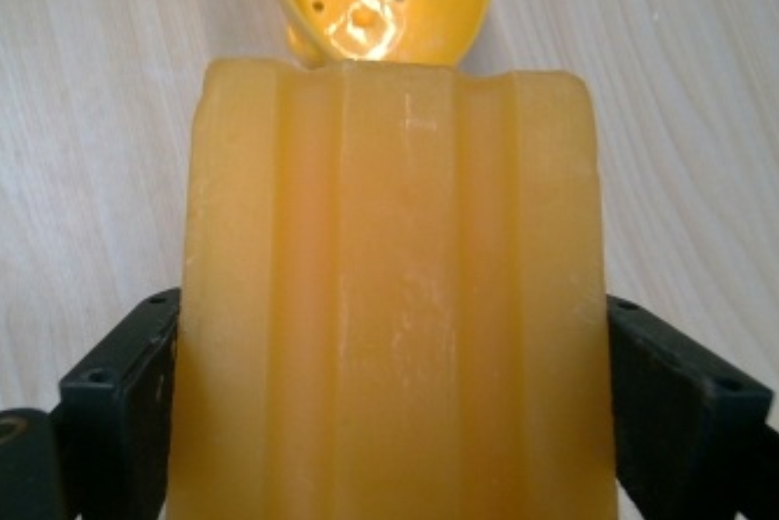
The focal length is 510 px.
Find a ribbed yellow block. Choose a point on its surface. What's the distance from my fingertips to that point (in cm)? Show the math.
Where the fingertips would meet: pixel (372, 306), depth ≈ 11.2 cm
Ribbed yellow block: pixel (392, 413), depth ≈ 7.5 cm
Ahead = object depth - fingertip depth = 7.5 - 11.2 = -3.7 cm
Right of the fingertips ≈ 0.0 cm
Down from the fingertips ≈ 1.4 cm
Total distance = √(ahead² + right² + down²) = √((-3.7)² + 0.0² + 1.4²) = 4.0 cm
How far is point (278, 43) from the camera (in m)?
0.21
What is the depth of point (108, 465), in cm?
6.5
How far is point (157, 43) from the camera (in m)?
0.20
